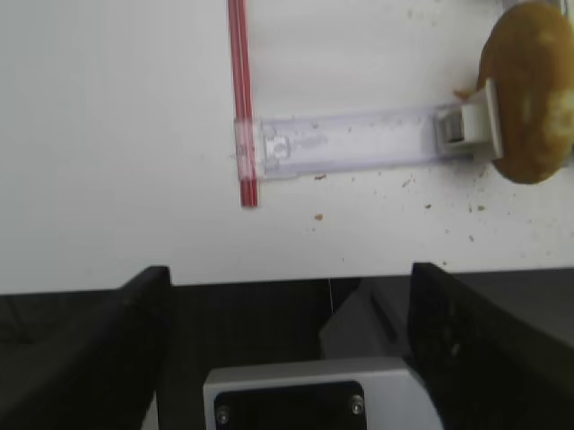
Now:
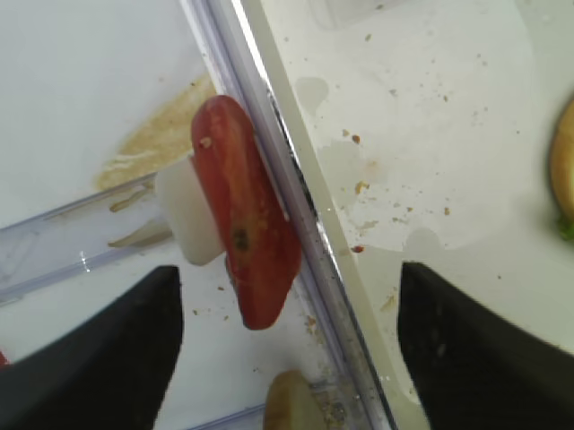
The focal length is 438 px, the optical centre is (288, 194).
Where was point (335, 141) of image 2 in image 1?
out of view
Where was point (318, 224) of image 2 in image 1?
out of view
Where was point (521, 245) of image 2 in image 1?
out of view
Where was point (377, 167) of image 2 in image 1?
out of view
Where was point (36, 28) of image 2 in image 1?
out of view
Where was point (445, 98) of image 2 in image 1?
out of view
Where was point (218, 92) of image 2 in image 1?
out of view
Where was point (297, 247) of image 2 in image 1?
out of view
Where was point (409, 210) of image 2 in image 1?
out of view
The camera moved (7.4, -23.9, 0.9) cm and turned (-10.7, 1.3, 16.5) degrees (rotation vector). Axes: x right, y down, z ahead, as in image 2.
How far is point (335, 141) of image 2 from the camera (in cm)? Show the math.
Match in image 1: out of view, so can't triangulate
Estimated depth ≈ 20.7 cm
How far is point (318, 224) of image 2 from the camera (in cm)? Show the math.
Match in image 1: out of view, so can't triangulate
Estimated depth ≈ 21.5 cm
